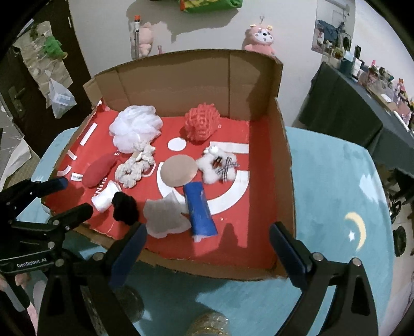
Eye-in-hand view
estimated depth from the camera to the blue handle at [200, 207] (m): 0.19
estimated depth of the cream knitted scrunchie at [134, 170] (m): 0.21
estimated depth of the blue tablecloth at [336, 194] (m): 0.20
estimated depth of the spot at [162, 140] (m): 0.27
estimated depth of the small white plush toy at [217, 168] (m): 0.22
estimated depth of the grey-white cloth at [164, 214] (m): 0.19
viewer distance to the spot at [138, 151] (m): 0.23
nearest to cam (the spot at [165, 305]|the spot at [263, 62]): spot at [165, 305]
